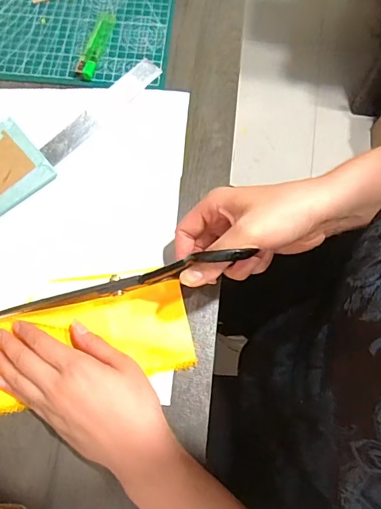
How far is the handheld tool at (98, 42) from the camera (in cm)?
46.4
